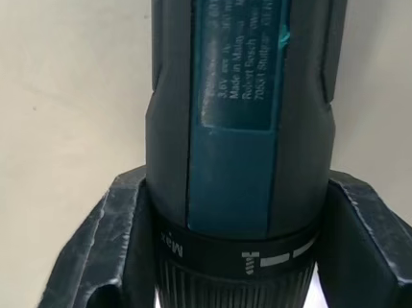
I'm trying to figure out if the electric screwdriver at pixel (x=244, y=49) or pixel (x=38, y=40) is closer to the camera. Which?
The electric screwdriver at pixel (x=244, y=49)
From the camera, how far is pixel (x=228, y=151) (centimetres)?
About 6.4 cm
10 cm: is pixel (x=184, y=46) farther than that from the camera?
Nope
